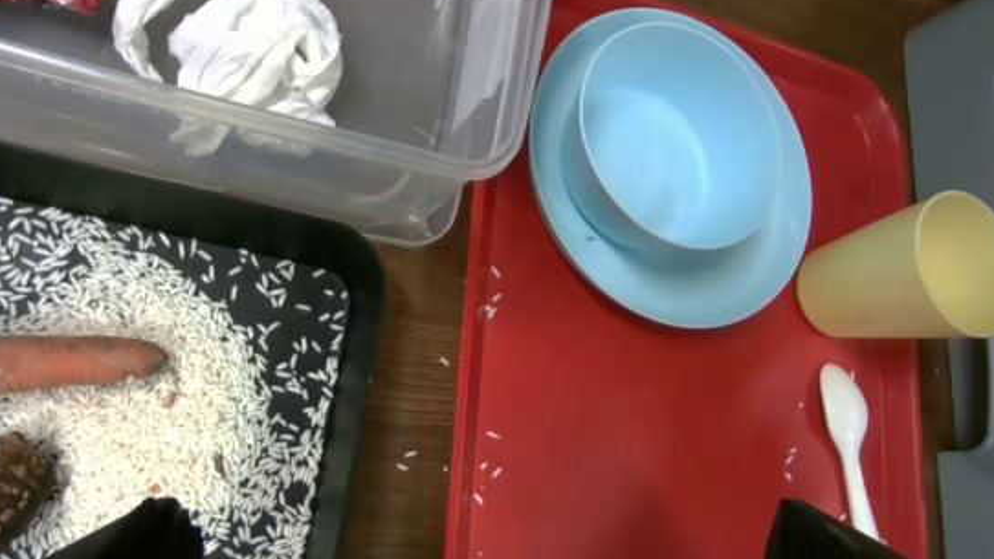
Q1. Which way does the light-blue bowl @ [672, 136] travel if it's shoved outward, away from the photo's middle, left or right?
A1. right

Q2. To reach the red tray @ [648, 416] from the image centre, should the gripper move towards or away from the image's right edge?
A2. towards

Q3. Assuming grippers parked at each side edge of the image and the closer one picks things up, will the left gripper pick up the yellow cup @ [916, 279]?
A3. no

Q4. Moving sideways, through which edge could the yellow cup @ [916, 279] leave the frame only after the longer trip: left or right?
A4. left

